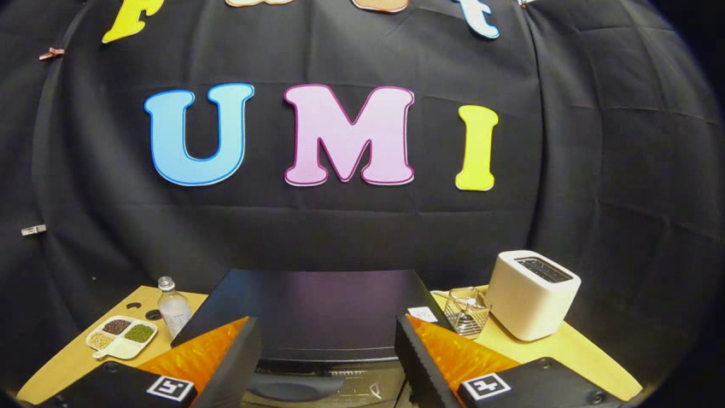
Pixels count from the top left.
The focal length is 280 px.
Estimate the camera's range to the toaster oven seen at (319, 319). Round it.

Roughly 11 inches

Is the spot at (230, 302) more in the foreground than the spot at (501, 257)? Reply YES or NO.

YES

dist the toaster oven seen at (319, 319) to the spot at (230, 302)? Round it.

Roughly 5 inches

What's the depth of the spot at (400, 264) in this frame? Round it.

Roughly 32 inches

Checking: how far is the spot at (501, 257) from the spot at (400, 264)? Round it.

Roughly 12 inches

